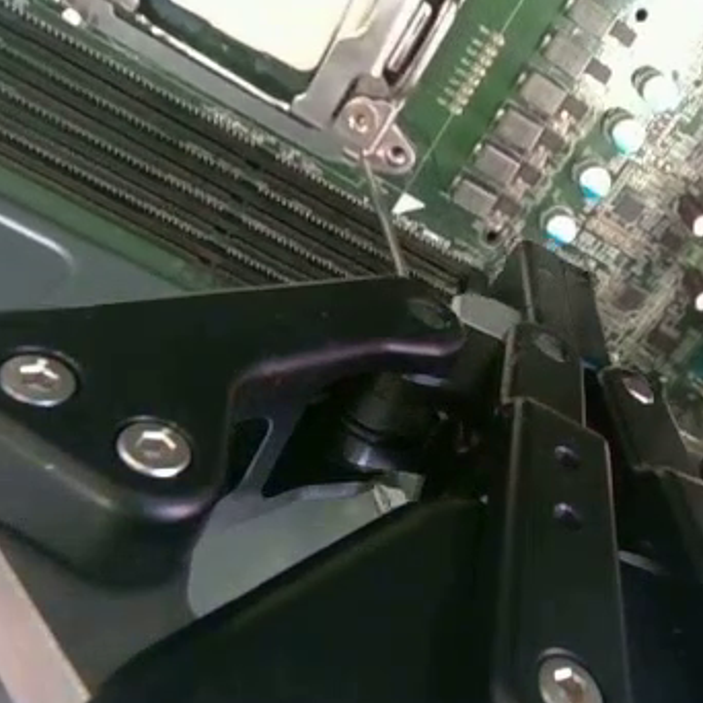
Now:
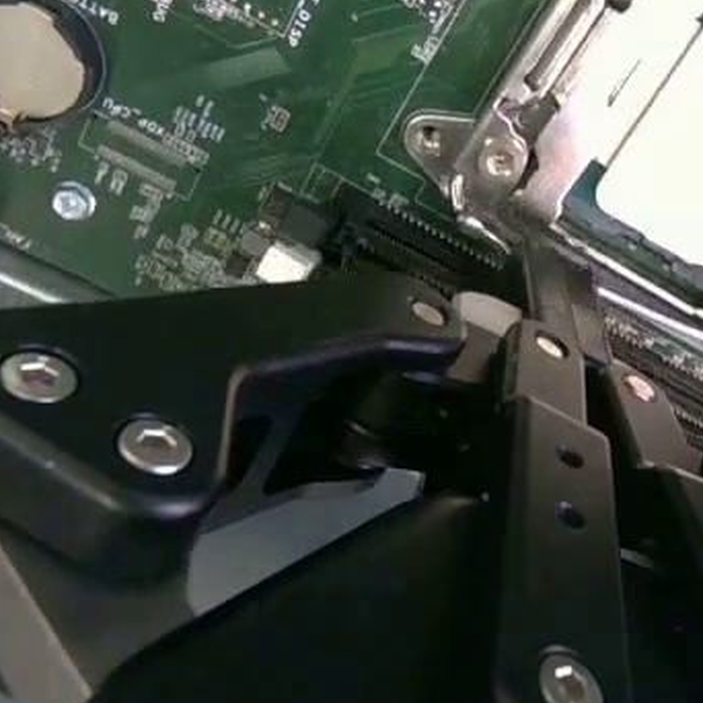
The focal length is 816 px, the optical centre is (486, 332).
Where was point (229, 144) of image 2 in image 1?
out of view
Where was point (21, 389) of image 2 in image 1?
on the gripper
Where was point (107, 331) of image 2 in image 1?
on the gripper
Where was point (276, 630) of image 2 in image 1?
on the gripper
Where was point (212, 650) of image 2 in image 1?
on the gripper
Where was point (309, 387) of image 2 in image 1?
on the gripper
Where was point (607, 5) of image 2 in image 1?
out of view
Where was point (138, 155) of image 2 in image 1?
out of view
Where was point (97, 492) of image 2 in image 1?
on the gripper
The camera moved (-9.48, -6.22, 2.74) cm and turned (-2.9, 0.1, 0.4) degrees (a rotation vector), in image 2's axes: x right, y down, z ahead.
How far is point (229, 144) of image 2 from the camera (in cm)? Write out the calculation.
Match in image 1: out of view, so can't triangulate
Depth by eye ≈ 15.4 cm
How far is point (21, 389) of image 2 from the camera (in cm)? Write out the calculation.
Match in image 1: it moves with the camera, so can't triangulate
Depth by eye ≈ 6.9 cm
